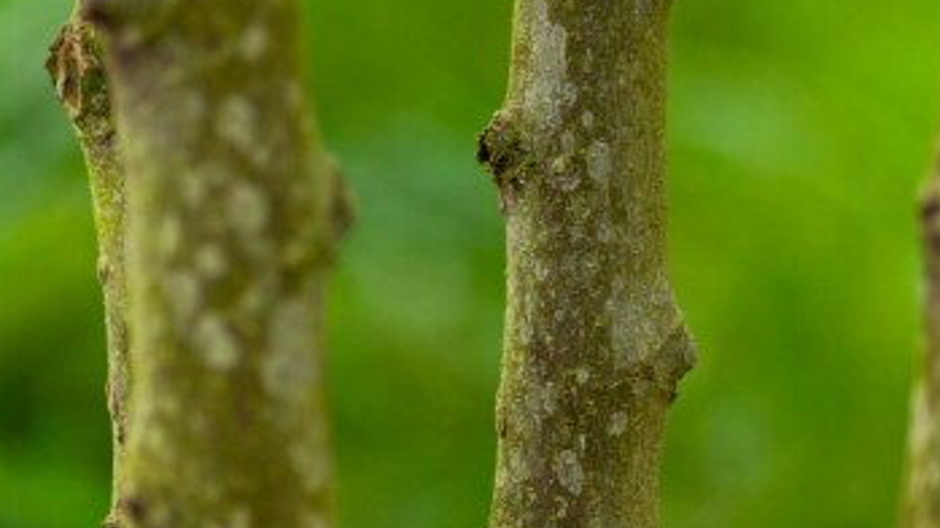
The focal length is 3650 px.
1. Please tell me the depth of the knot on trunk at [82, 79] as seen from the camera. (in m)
0.700 meters
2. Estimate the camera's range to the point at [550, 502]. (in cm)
68.0 centimeters
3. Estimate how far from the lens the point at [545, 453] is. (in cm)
68.0 centimeters
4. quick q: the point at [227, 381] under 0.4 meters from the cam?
no
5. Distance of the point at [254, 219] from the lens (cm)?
57.6 centimeters
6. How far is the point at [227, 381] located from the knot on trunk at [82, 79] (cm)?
13.6 centimeters
